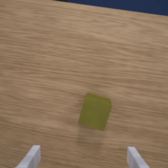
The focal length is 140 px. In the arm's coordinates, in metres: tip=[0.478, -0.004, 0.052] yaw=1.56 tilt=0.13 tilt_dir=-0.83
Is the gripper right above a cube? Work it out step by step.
Cube: at (95, 111)
Going straight down, the gripper lands at: (91, 110)
Offset right in the picture ~ 0.006 m
Offset up in the picture ~ -0.003 m
Picture right, in the arm's axes = (cos(yaw), sin(yaw)) = (cos(1.56), sin(1.56)) = (0.011, 1.000)
Picture up, in the arm's axes = (-sin(yaw), cos(yaw)) = (-1.000, 0.011)
Move = offset right * picture right + offset up * picture up = 0.006 * (0.011, 1.000) + (-0.003) * (-1.000, 0.011) = (0.003, 0.006) m
Goal = tip + move = (0.478, -0.004) + (0.003, 0.006) = (0.481, 0.002) m
Distance to move = sqrt(0.003**2 + 0.006**2) = 0.007 m
Lined up (within 0.02 m)? 0.007 < 0.02, so yes
